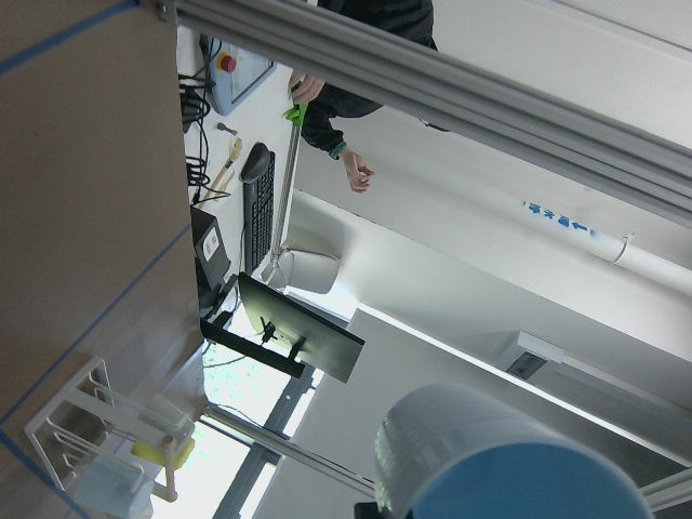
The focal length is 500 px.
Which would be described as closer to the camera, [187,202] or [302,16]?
[302,16]

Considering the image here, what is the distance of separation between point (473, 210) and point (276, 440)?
5.413 feet

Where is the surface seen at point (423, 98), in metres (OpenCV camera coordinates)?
(0.075, -0.160, 0.493)

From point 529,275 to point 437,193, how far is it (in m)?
0.618

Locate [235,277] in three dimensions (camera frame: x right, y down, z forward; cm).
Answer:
(-29.8, 4.0, 134.6)

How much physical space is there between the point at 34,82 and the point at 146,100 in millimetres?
165

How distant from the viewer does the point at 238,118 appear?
3.530 ft

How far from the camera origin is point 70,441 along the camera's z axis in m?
0.769

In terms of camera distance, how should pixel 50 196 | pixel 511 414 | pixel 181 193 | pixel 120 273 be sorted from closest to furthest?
pixel 511 414, pixel 50 196, pixel 120 273, pixel 181 193

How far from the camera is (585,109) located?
462mm

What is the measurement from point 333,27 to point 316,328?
28.89 inches

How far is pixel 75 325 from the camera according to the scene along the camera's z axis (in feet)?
2.146

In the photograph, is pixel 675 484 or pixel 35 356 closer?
pixel 35 356

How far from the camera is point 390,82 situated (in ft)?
1.623

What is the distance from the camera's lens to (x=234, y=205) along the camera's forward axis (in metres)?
1.276

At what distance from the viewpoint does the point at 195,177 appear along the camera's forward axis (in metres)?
0.882

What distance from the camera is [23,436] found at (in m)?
0.649

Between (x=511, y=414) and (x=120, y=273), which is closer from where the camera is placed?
(x=511, y=414)

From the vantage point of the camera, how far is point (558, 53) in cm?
226.0

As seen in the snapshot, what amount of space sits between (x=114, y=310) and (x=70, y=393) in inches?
4.87

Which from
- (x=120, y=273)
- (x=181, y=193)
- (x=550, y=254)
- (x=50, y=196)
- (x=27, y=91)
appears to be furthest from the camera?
(x=550, y=254)

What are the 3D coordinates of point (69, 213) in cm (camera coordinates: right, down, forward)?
(-30.5, -5.4, 55.3)

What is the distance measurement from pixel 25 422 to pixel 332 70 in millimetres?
578
